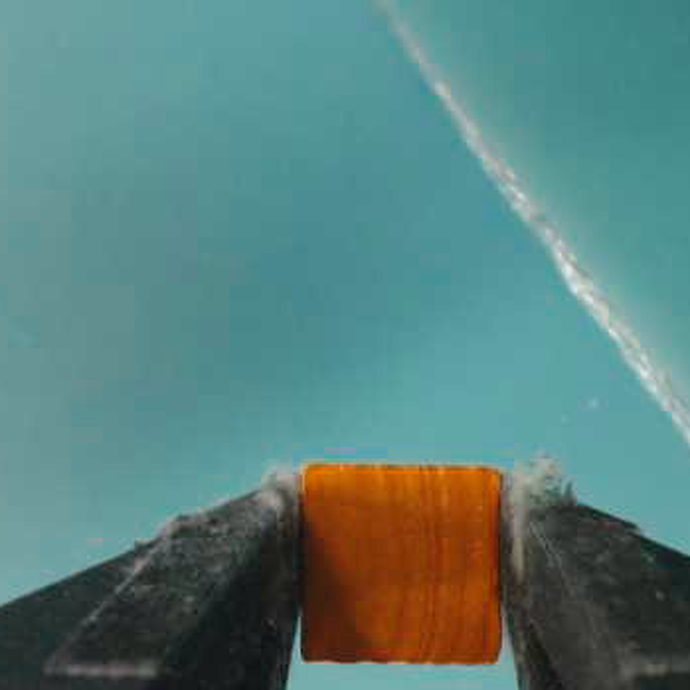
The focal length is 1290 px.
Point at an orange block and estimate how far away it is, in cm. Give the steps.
Pixel: (404, 560)
Opposite edges: (303, 564), (501, 564)
Span in pixels = 501 - 303 = 198 px
True span: about 2.2 cm
Depth = focal length * true span / span in pixels = 1290 * 2.2 / 198 = 14.3 cm
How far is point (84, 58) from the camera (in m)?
0.327
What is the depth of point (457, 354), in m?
0.314
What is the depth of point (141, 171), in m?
0.322
